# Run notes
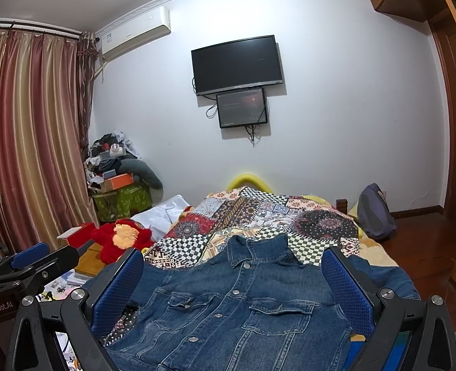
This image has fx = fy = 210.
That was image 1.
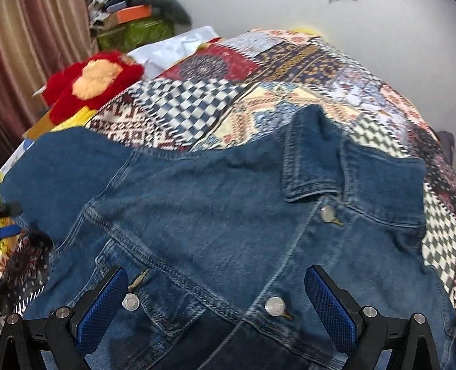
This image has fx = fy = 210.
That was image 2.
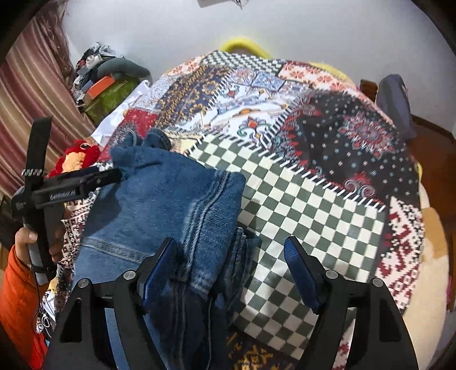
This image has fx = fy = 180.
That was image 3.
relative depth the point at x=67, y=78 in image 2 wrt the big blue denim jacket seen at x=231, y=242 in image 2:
0.22 m
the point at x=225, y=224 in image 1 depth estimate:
0.91 m
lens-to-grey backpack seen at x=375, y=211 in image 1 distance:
1.39 m
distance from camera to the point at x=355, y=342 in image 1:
0.24 m
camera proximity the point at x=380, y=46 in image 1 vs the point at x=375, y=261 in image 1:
the point at x=375, y=261 in image 1
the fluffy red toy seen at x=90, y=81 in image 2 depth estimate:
0.40 m
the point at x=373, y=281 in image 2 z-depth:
0.15 m
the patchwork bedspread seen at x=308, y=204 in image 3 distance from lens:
0.18 m
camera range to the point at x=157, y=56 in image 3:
1.12 m
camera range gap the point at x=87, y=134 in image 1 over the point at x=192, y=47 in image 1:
0.36 m
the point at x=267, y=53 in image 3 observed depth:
0.94 m
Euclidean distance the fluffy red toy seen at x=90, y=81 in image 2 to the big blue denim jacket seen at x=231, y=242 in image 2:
0.53 m
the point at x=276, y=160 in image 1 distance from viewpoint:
1.76 m
